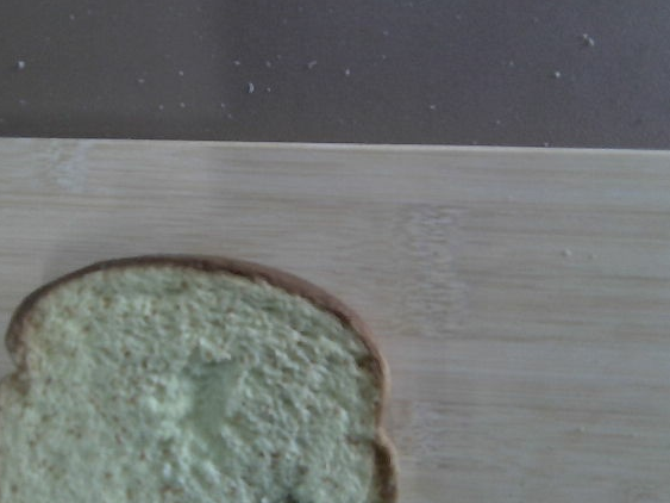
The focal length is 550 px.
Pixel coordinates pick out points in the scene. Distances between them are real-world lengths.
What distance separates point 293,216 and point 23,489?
10.6 centimetres

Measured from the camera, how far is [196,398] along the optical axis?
0.149m

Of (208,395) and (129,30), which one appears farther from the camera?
(129,30)

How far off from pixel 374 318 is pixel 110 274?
2.96 inches

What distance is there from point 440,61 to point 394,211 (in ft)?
0.171

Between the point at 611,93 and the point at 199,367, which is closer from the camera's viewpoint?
the point at 199,367

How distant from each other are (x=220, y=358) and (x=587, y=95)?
0.446 feet

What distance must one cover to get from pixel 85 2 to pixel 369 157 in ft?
0.355

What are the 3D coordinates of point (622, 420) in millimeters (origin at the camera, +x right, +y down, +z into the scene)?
(85, 50, 165)

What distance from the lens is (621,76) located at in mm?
172

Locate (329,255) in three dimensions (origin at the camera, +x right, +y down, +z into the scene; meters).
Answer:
(-0.002, 0.001, 0.163)

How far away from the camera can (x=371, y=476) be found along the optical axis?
0.500ft

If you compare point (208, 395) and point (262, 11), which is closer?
point (208, 395)

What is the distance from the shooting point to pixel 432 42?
0.174 m

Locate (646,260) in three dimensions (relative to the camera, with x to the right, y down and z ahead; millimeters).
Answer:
(90, 3, 162)

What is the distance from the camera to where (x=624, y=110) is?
0.173m

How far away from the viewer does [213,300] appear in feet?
0.482

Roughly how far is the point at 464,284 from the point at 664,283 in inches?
2.26

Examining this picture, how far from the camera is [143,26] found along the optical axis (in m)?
0.177

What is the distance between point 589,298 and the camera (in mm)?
163

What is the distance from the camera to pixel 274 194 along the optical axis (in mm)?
163
